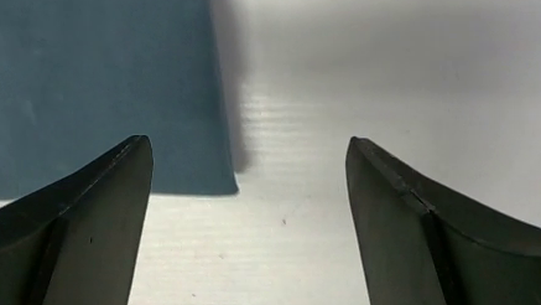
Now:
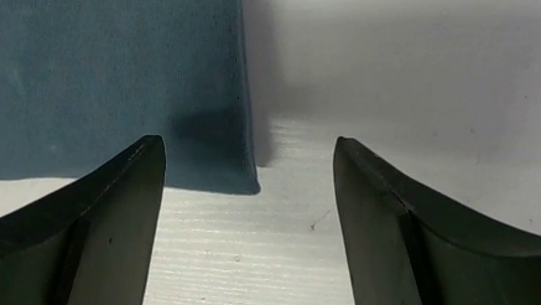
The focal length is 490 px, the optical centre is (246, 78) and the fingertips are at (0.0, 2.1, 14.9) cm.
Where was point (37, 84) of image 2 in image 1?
[47, 113]
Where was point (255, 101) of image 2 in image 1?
[232, 115]
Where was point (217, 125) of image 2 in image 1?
[200, 138]
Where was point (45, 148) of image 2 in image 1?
[53, 168]
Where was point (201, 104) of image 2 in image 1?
[186, 121]
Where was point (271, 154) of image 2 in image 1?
[247, 161]
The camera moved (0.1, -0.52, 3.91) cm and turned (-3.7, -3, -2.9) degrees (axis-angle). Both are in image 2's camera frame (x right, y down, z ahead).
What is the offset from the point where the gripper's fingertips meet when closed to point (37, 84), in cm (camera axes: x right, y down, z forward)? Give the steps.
In image 1: (47, 113)
Lens distortion: small
Corrected for the turn = (47, 113) rotated by (3.7, 3, 2.9) degrees = (76, 72)
Shift in x = 76 - 37 = 39 px
Pixels from centre = 76 - 246 = -170 px
Depth = (focal length × move right - pixels from centre × move ahead) / shift = (490 × 0.1 - (-170) × 3.91) / 39 = (49 - (-664.7)) / 39 = 713.7 / 39 = 18.3 cm
Right of the camera = (x - centre x) × depth / focal length = (37 - 246) × 18.3 / 490 = -7.8 cm
Down from the camera = (y - centre y) × depth / focal length = (84 - 78) × 18.3 / 490 = 0.2 cm
Offset = (right, down, depth) - fingertips = (-7.8, 0.2, 18.3) - (0.0, 2.1, 14.9) = (-7.8, -1.9, 3.4) cm
Is that point where the fingertips would close? no
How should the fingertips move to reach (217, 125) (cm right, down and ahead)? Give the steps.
In image 1: (200, 138)
Lens distortion: small
Corrected for the turn = (200, 138) rotated by (3.7, 3, 2.9) degrees = (224, 104)
Shift in y = 104 - 125 = -21 px
Pixels from centre = 104 - 78 = 26 px
Depth = (focal length × move down - pixels from centre × move ahead) / shift = (490 × (-0.52) - 26 × 3.91) / (-21) = (-254.8 - 101.66) / (-21) = -356.46 / (-21) = 17.0 cm
Right of the camera = (x - centre x) × depth / focal length = (217 - 246) × 17.0 / 490 = -1.0 cm
Down from the camera = (y - centre y) × depth / focal length = (125 - 78) × 17.0 / 490 = 1.6 cm
Offset = (right, down, depth) - fingertips = (-1.0, 1.6, 17.0) - (0.0, 2.1, 14.9) = (-1.0, -0.5, 2.1) cm
Is that point where the fingertips would close? no
